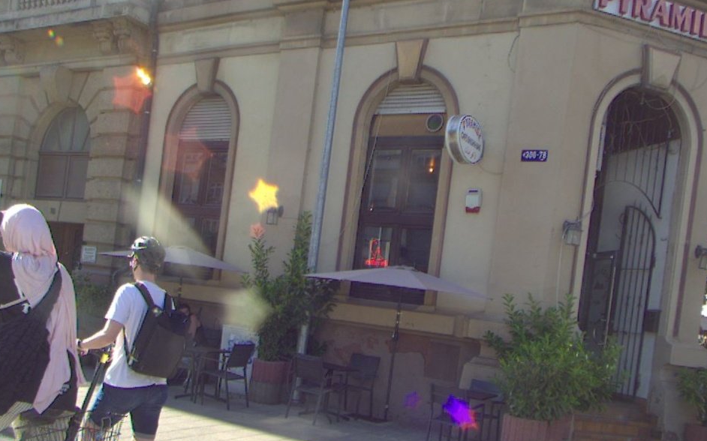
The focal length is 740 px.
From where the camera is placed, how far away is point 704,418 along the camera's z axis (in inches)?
398

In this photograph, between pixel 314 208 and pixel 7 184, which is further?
pixel 7 184

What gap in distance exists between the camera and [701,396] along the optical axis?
10026 mm

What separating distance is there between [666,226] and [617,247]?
104 cm

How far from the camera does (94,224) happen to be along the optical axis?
14.4m

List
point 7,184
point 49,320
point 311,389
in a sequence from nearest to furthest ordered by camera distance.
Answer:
point 49,320 < point 311,389 < point 7,184

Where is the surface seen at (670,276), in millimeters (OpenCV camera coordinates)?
(4457, 765, 10542)

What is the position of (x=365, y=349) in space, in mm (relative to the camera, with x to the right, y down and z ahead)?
(173, 1882, 11127)

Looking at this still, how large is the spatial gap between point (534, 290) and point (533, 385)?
1.91m

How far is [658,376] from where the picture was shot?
10380 mm

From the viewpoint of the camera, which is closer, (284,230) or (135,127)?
(284,230)

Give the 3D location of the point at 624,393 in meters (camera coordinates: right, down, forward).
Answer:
(4.02, 2.46, 10.87)

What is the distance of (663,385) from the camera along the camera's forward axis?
10.3m

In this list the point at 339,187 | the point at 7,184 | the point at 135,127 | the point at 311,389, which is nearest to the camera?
the point at 311,389

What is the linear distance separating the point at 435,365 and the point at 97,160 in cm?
804

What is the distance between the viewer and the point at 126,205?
14.2 m

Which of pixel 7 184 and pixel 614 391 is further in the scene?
pixel 7 184

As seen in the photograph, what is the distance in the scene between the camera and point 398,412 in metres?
10.7

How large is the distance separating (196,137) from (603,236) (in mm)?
7265

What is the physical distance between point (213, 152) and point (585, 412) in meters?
7.78

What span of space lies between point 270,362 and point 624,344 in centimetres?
531

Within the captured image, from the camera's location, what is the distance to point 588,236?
10053mm

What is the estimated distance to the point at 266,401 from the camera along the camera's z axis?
10682 millimetres
